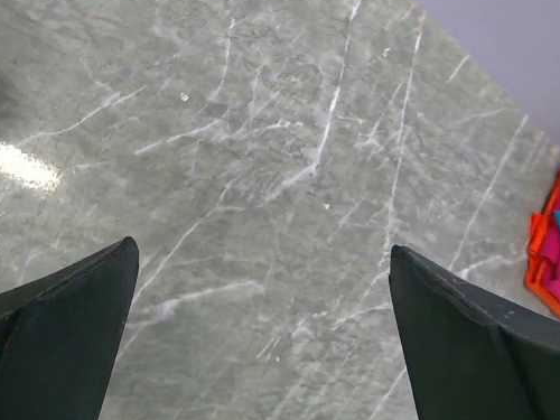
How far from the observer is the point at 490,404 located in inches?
3.12

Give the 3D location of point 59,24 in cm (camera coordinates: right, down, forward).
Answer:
(-16.9, -14.3, 33.0)

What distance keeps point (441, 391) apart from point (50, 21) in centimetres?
36.0

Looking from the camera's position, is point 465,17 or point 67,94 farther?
point 465,17

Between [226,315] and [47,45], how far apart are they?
0.860 ft

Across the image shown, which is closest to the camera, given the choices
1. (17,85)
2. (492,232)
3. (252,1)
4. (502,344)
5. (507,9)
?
(502,344)

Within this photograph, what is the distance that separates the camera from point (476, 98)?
0.58 meters

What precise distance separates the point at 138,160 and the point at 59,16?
12.4 centimetres

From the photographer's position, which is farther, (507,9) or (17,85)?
(507,9)

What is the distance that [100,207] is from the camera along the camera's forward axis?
34.2 cm

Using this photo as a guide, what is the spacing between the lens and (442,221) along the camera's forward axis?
1.784 feet

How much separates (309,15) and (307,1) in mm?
14

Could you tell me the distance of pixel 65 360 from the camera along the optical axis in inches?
4.00

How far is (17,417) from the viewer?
84 mm

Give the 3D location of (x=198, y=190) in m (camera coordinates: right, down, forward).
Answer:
(-0.071, -0.017, 0.384)

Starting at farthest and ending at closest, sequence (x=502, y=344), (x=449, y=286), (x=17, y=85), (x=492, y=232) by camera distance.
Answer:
(x=492, y=232) → (x=17, y=85) → (x=449, y=286) → (x=502, y=344)

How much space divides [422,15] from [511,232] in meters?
0.32

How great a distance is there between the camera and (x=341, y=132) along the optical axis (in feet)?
1.53

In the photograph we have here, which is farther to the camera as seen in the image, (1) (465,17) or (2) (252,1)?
(1) (465,17)

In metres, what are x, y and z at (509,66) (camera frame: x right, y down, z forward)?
(0.304, -0.191, 0.575)

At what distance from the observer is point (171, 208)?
371 mm

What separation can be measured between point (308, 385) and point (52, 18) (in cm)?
39.3

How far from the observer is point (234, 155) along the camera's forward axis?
15.82 inches
